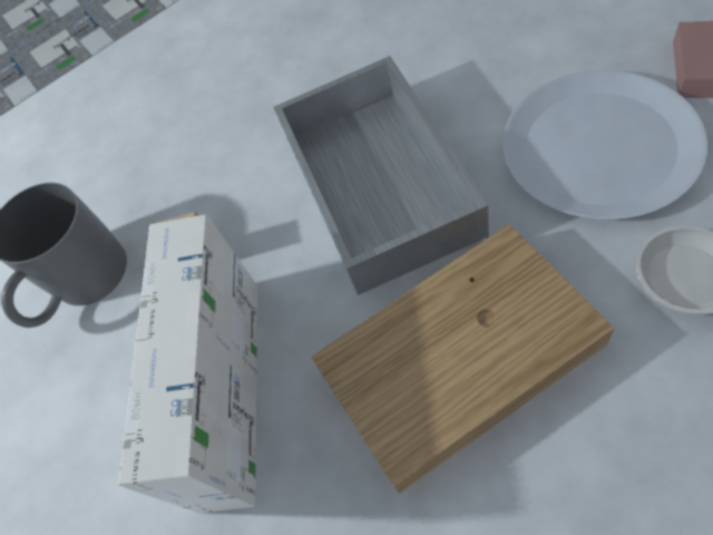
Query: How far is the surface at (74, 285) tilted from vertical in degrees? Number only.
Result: 2
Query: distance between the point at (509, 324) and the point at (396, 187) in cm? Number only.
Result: 18.7
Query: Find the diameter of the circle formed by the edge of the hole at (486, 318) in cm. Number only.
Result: 1.5
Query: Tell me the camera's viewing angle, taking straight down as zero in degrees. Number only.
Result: 32
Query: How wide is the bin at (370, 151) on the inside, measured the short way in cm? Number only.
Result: 11.5
